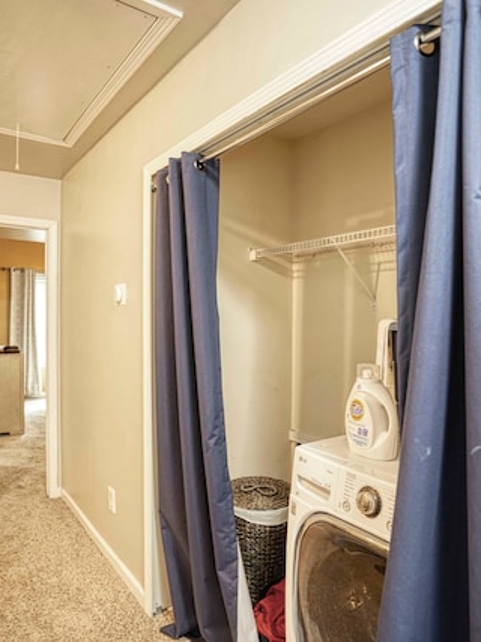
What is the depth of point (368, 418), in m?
1.341
